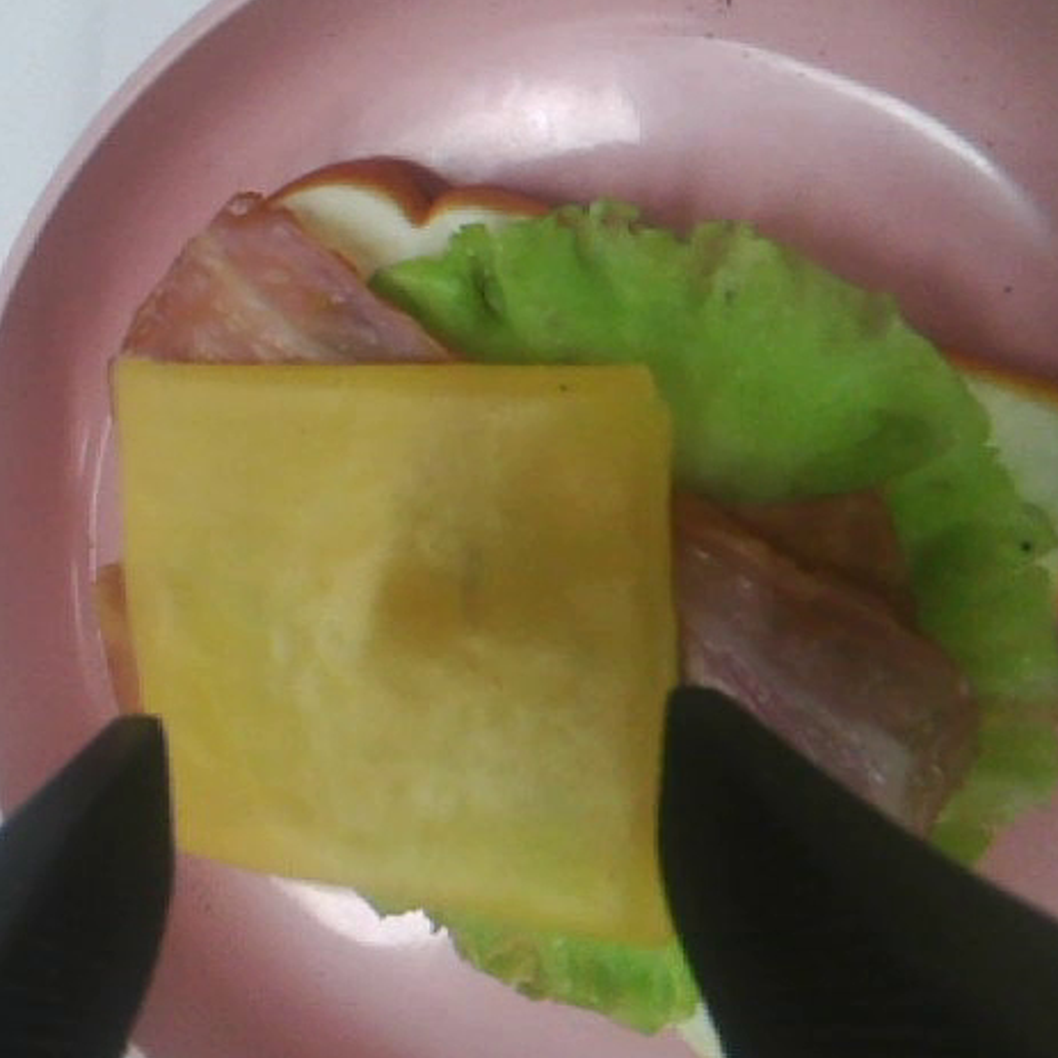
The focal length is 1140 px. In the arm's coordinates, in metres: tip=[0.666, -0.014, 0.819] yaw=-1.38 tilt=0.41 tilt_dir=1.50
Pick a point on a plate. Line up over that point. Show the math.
Plate: at (919, 131)
Spot straight below the gripper: (497, 649)
Offset right in the image ~ 0.046 m
Offset up in the image ~ 0.069 m
Image right, in the arm's axes = (cos(yaw), sin(yaw)) = (cos(-1.38), sin(-1.38)) = (0.190, -0.982)
Image up, in the arm's axes = (-sin(yaw), cos(yaw)) = (0.982, 0.190)
Move = offset right * image right + offset up * image up = 0.046 * (0.190, -0.982) + 0.069 * (0.982, 0.190) = (0.076, -0.032) m
New position = tip + move = (0.666, -0.014) + (0.076, -0.032) = (0.742, -0.046) m
Length of the move = sqrt(0.076**2 + (-0.032)**2) = 0.082 m
Lined up already (within 0.02 m)? 0.082 >= 0.02, so no
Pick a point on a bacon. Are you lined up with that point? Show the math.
Bacon: at (252, 291)
Spot straight below the gripper: (497, 649)
Offset right in the image ~ -0.041 m
Offset up in the image ~ 0.046 m
Image right, in the arm's axes = (cos(yaw), sin(yaw)) = (cos(-1.38), sin(-1.38)) = (0.190, -0.982)
Image up, in the arm's axes = (-sin(yaw), cos(yaw)) = (0.982, 0.190)
Move = offset right * image right + offset up * image up = -0.041 * (0.190, -0.982) + 0.046 * (0.982, 0.190) = (0.037, 0.049) m
New position = tip + move = (0.666, -0.014) + (0.037, 0.049) = (0.703, 0.035) m
Length of the move = sqrt(0.037**2 + 0.049**2) = 0.061 m
Lined up (within 0.02 m)? 0.061 >= 0.02, so no
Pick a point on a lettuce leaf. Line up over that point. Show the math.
Lettuce leaf: at (791, 371)
Spot straight below the gripper: (497, 649)
Offset right in the image ~ 0.034 m
Offset up in the image ~ 0.039 m
Image right, in the arm's axes = (cos(yaw), sin(yaw)) = (cos(-1.38), sin(-1.38)) = (0.190, -0.982)
Image up, in the arm's axes = (-sin(yaw), cos(yaw)) = (0.982, 0.190)
Move = offset right * image right + offset up * image up = 0.034 * (0.190, -0.982) + 0.039 * (0.982, 0.190) = (0.045, -0.026) m
New position = tip + move = (0.666, -0.014) + (0.045, -0.026) = (0.711, -0.040) m
Length of the move = sqrt(0.045**2 + (-0.026)**2) = 0.052 m
Lined up already (within 0.02 m)? 0.052 >= 0.02, so no
